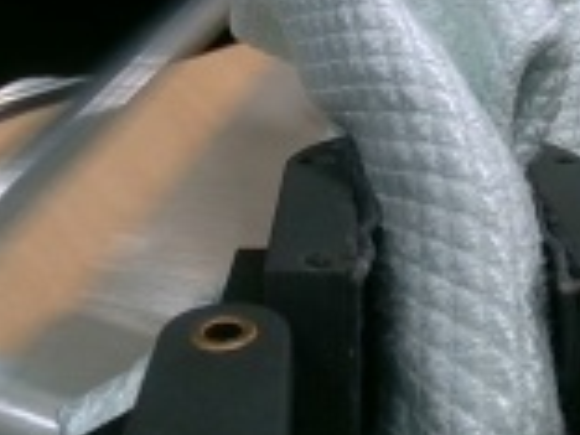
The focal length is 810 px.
the point at <388, 195> observed depth:
9.0 cm
the point at <351, 228> depth value:
8.5 cm
camera depth of the point at <407, 109>:
9.1 cm
